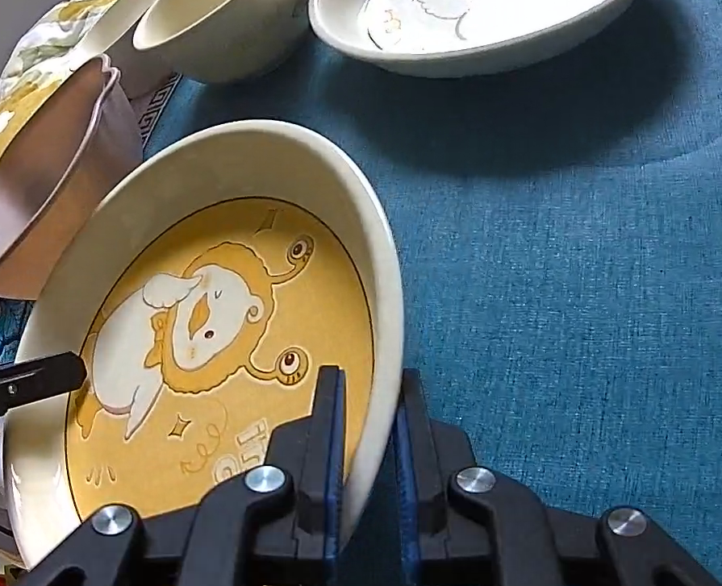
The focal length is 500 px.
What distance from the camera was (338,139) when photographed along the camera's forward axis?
0.22 meters

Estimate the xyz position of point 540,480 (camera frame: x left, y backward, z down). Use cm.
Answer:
(-5.0, -12.6, 5.4)

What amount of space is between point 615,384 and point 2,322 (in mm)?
382

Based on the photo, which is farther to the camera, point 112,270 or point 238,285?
point 112,270

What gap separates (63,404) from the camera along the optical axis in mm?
199

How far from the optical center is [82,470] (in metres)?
0.18

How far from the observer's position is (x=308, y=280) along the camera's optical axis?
159mm

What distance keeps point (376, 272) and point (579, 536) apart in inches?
2.94

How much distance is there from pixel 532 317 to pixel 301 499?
97mm

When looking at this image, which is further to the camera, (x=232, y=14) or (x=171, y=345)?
(x=232, y=14)

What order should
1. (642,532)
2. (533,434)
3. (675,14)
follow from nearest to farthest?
(642,532) < (533,434) < (675,14)

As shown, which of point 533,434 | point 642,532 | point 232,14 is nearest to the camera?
point 642,532

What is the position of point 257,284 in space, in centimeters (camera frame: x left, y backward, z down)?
(3.6, -17.0, -0.3)

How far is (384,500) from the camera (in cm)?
14.1

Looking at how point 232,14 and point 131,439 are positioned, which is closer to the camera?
point 131,439

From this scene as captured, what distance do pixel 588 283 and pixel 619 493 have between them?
0.213ft

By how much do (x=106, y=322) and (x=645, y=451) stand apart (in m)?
0.22

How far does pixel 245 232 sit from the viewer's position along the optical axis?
18.0 centimetres

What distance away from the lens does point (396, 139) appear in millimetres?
202

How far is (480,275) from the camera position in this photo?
0.16m

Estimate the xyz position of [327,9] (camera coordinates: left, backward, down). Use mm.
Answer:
(17, -216, -140)

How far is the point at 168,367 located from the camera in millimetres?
179

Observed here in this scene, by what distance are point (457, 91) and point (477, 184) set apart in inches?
2.05
